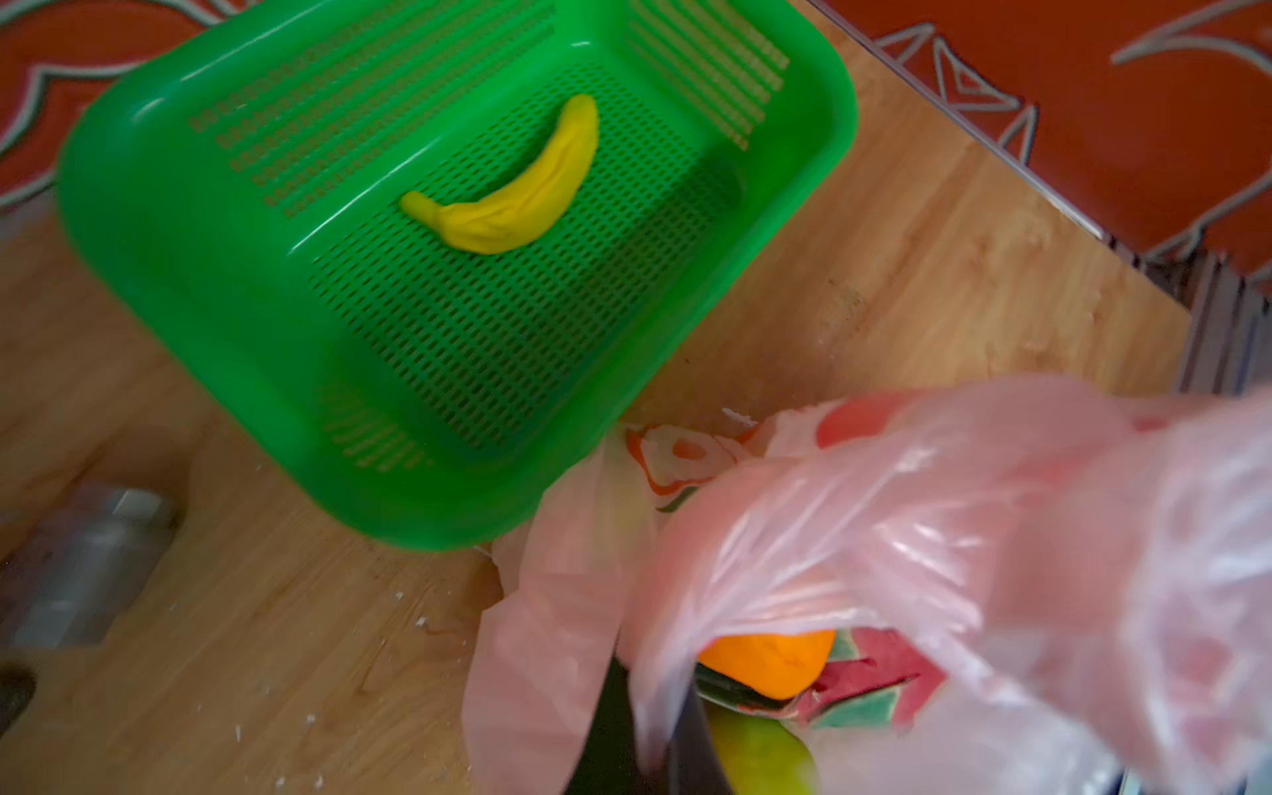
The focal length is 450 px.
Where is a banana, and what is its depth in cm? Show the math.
Pixel: (497, 224)
Endpoints: (438, 235), (597, 143)
Size in pixels = √((597 - 438)² + (235 - 143)²) = 184 px
Actual size ≈ 13.1 cm
Depth = focal length × actual size / size in pixels = 450 × 13.1 / 184 = 32.0 cm
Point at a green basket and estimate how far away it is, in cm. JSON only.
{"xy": [426, 373], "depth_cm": 28.6}
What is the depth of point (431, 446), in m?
0.274
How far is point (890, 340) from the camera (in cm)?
35.7
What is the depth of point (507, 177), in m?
0.332
